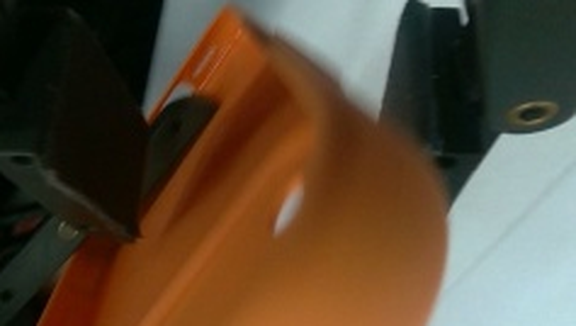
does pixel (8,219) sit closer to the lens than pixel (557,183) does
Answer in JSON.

{"estimate": true}

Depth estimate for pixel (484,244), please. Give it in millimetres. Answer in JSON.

{"estimate_mm": 260}

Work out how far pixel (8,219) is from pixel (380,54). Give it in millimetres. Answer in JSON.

{"estimate_mm": 161}

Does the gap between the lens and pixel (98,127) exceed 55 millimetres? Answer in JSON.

{"estimate": true}

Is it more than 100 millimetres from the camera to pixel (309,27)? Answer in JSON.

{"estimate": true}

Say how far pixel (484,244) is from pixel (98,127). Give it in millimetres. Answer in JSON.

{"estimate_mm": 213}

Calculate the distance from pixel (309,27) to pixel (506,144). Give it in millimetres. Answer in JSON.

{"estimate_mm": 101}

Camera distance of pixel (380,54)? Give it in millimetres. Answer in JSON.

{"estimate_mm": 231}

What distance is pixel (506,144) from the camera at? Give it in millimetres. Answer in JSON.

{"estimate_mm": 228}

